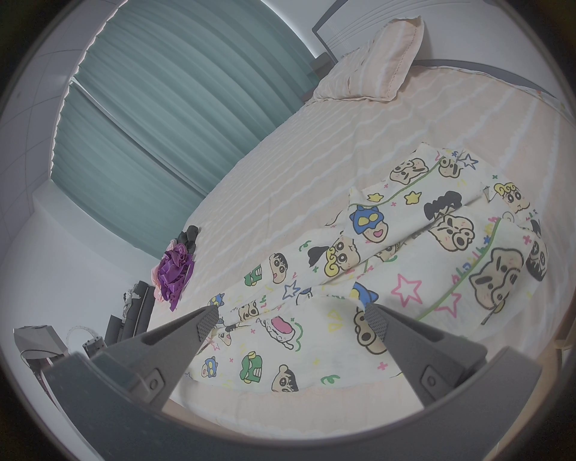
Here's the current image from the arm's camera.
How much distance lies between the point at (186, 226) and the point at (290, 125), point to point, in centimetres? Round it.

They're about 126 centimetres apart.

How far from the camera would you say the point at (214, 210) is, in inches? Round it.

Around 31 inches.

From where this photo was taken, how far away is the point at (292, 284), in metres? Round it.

The camera is 0.19 metres from the point at (292, 284).

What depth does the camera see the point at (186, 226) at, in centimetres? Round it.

Somewhere near 132 centimetres.

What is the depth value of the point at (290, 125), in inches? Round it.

The depth is 31 inches.

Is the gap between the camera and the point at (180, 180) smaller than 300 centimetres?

yep

